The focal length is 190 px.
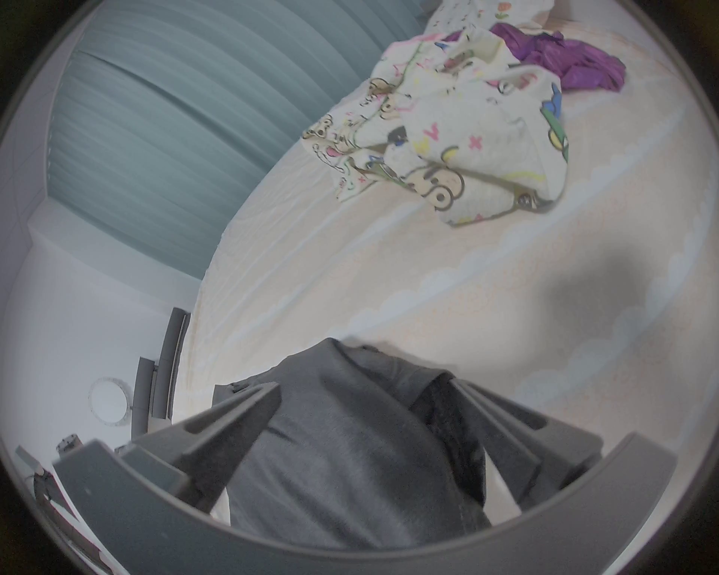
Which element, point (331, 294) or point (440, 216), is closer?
point (440, 216)

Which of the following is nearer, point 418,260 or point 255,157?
point 418,260

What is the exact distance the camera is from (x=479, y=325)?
0.094 m

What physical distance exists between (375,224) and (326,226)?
0.083 meters

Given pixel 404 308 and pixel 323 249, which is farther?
pixel 323 249

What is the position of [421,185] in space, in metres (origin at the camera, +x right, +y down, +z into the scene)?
(0.039, -0.064, 0.111)

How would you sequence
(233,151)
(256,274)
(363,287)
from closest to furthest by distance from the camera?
(363,287), (256,274), (233,151)

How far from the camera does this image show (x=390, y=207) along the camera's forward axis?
17.4cm

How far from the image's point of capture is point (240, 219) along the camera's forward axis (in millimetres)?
827

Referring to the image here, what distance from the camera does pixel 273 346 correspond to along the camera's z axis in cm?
20.8

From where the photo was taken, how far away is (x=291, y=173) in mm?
516

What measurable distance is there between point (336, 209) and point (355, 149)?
0.263 feet

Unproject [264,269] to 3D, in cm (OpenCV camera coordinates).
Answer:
(-16.6, -3.2, 31.9)

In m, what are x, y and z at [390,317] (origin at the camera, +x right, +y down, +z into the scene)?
(0.021, 0.020, 0.131)

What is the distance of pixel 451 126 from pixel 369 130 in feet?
0.327

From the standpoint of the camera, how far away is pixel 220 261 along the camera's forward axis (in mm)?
756

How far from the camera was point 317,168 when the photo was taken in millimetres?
370

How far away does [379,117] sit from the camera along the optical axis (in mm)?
141

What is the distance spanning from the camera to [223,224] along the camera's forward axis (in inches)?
59.95

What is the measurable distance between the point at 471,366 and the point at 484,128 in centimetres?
12.0

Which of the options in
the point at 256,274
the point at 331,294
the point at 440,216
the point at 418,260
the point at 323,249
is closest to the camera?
the point at 440,216

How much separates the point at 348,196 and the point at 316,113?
4.185 feet

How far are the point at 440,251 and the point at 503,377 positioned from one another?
85 mm
